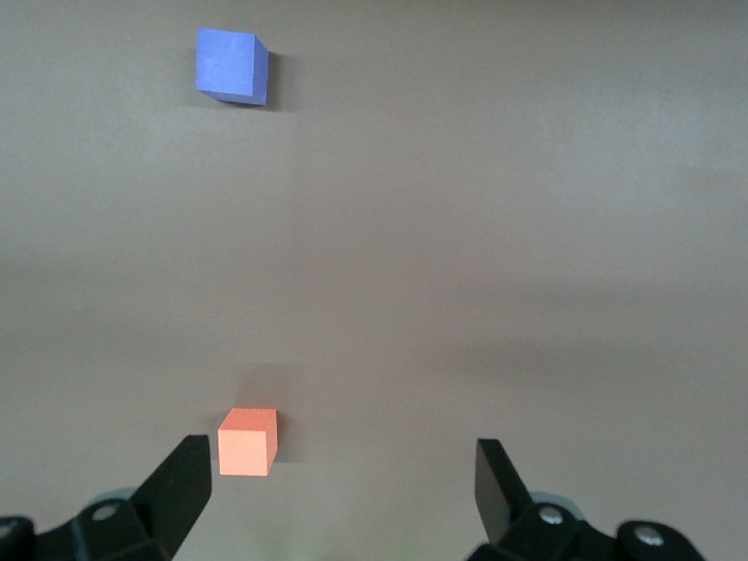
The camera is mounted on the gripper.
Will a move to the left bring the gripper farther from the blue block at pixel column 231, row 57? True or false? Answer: false
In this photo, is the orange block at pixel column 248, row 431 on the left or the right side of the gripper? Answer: left
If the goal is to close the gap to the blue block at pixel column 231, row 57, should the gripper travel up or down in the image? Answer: up
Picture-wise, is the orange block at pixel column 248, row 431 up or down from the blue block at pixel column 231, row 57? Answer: down
